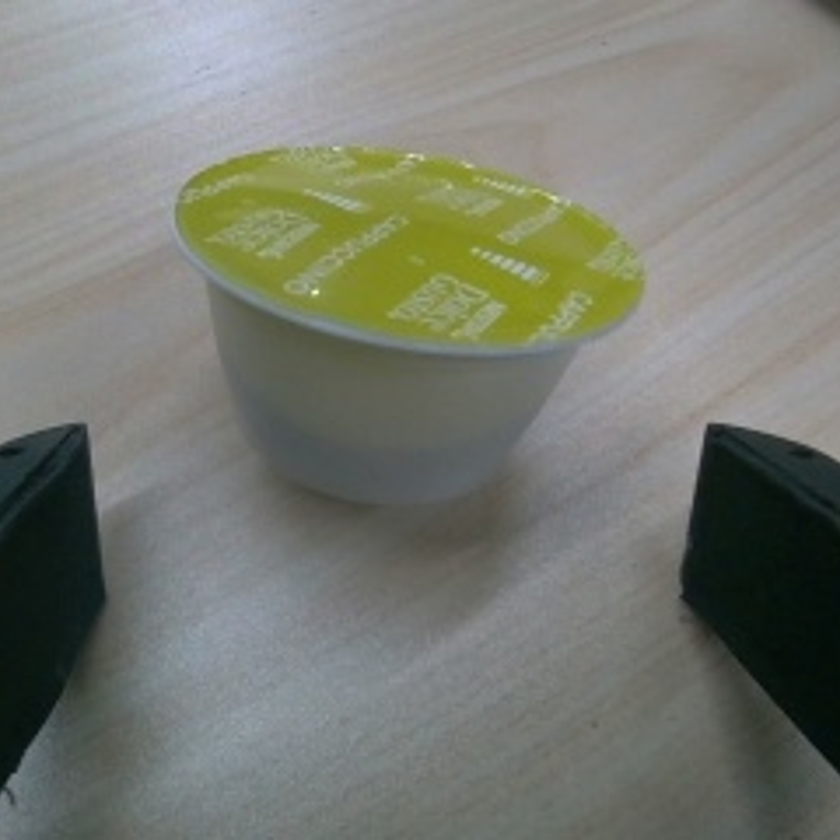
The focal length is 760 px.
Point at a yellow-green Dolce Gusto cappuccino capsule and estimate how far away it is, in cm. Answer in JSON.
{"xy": [414, 281], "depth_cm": 8.0}
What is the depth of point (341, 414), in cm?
8.7
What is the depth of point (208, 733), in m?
0.10
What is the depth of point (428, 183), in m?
0.10
